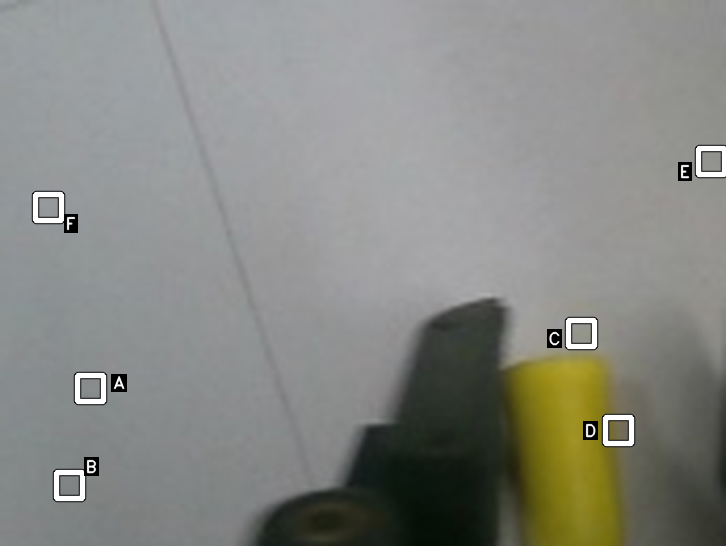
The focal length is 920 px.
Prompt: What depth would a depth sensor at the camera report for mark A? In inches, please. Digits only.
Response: 4.9

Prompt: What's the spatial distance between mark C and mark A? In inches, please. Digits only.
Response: 2.5

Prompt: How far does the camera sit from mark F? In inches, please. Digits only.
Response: 5.4

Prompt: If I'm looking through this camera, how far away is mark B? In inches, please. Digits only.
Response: 4.7

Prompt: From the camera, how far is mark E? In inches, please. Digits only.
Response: 4.8

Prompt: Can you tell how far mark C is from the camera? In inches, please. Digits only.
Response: 4.5

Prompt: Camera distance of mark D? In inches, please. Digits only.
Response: 4.3

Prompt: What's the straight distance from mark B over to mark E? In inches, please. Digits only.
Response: 3.7

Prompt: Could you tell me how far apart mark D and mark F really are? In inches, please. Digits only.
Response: 3.3

